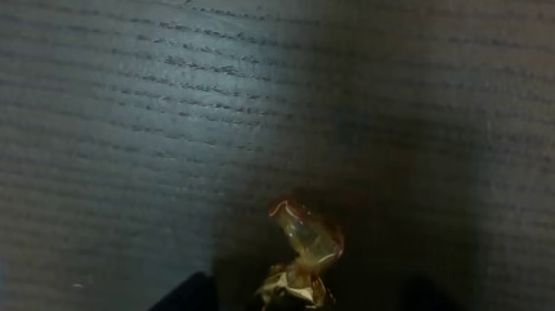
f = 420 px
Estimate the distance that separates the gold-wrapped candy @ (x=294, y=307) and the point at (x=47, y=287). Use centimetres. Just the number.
6.6
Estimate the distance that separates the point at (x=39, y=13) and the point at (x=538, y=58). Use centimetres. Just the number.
11.6
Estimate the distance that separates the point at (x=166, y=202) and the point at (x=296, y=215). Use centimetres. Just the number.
3.4
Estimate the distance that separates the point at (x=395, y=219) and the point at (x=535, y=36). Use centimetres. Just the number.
5.3
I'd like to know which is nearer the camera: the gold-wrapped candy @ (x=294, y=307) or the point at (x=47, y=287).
gold-wrapped candy @ (x=294, y=307)
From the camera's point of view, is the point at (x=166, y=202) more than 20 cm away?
no
